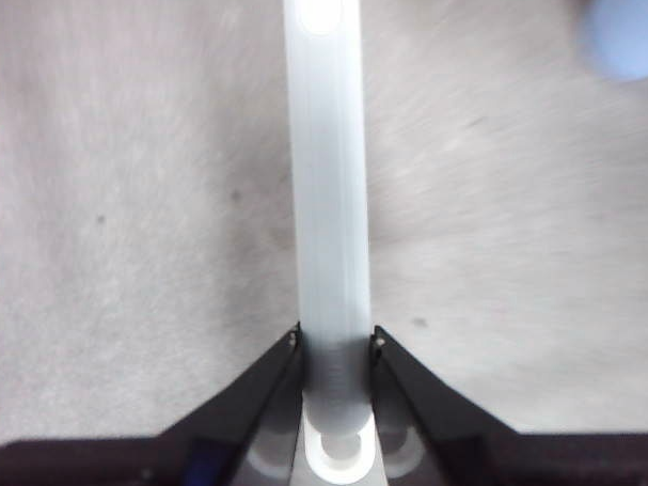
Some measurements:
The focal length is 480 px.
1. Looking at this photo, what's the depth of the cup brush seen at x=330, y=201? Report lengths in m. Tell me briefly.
The estimated depth of the cup brush seen at x=330, y=201 from the camera is 0.116 m.
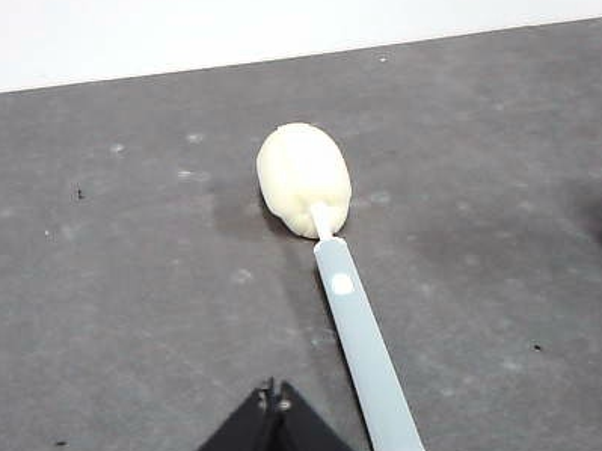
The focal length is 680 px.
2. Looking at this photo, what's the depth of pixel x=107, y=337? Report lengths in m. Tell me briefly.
The estimated depth of pixel x=107, y=337 from the camera is 0.339 m.
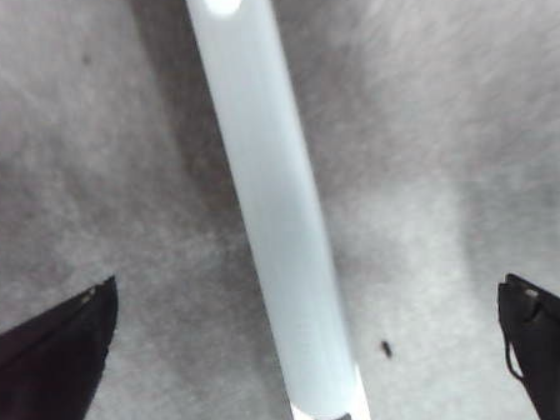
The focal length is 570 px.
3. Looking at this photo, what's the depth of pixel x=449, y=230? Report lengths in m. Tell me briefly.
The estimated depth of pixel x=449, y=230 from the camera is 0.151 m.
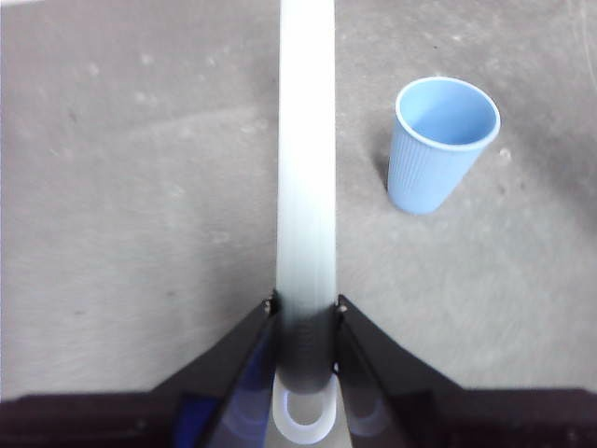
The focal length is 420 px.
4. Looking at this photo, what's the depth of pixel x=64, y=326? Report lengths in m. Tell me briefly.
The estimated depth of pixel x=64, y=326 from the camera is 0.344 m.
